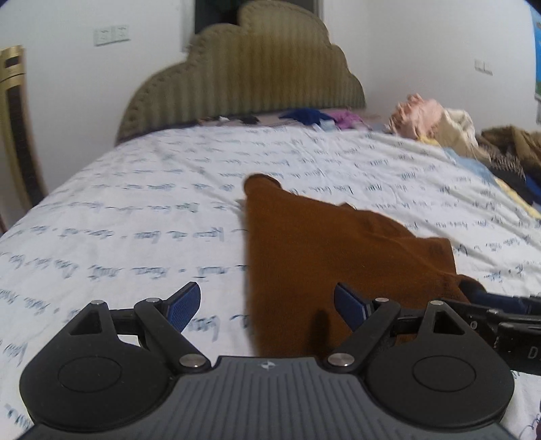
3D dist the spot at pixel <195, 67> to the spot at pixel <134, 233>	44 inches
3D dist the spot at pixel <286, 129> to the spot at pixel <345, 382>	28 inches
3D dist the spot at pixel <144, 100> to the spot at pixel <231, 87>	19 inches
the spot at pixel <144, 100> z distance from camera	38 inches
the spot at pixel <286, 129> z distance from camera	27 inches
additional distance the spot at pixel <231, 87> beyond the spot at pixel <134, 233>	37 inches
